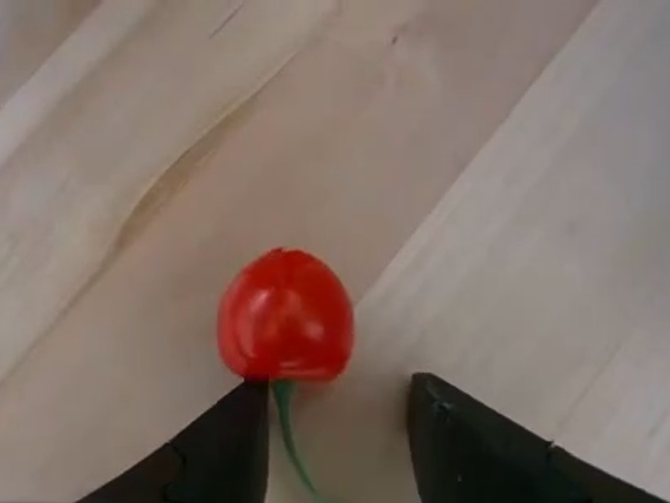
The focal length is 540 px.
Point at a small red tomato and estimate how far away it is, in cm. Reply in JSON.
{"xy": [283, 306], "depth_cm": 8.7}
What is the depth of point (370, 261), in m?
0.10
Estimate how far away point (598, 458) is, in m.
0.10
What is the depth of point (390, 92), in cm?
10.8
